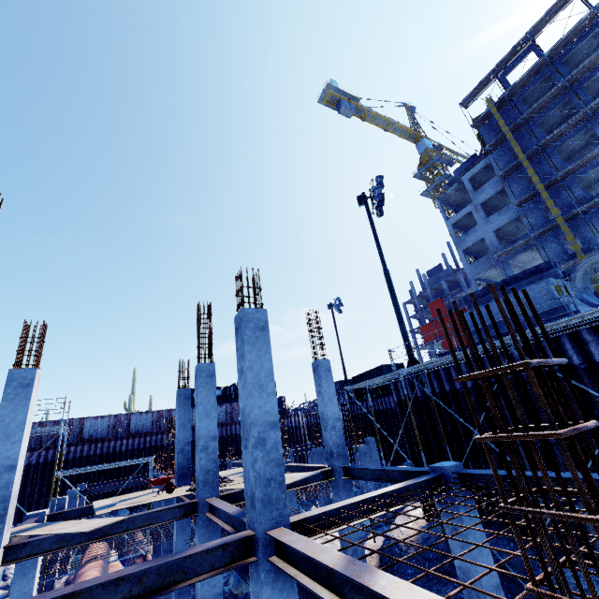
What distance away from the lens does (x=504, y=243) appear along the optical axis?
38688mm

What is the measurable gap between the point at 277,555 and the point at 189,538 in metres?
10.2

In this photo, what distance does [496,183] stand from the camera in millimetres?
34469

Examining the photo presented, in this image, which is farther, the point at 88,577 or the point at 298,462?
the point at 298,462

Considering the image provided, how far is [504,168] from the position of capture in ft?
111

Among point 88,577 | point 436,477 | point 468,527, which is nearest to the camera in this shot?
point 468,527

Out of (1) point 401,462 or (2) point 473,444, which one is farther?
(1) point 401,462

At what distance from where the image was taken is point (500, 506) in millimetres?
1890

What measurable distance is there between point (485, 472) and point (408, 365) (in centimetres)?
843

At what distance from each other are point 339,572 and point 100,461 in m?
32.3

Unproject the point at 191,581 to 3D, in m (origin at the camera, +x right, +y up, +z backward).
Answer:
(-1.64, -4.28, -4.54)

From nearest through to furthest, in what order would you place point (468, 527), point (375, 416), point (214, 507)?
1. point (468, 527)
2. point (214, 507)
3. point (375, 416)

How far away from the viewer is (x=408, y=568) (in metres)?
10.1

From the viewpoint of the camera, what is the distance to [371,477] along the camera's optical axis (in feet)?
33.1

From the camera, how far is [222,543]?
4.88 m

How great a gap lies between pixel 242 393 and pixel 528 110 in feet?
133

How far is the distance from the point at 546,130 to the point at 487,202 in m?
8.74

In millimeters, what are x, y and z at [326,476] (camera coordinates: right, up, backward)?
(1006, -6690, -11297)

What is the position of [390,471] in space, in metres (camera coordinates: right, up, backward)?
(2.85, -5.37, -9.37)

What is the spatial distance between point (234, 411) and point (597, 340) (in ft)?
114

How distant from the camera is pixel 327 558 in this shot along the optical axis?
373cm

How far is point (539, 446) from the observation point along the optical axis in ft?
31.1

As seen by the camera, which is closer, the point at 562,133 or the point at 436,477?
the point at 436,477
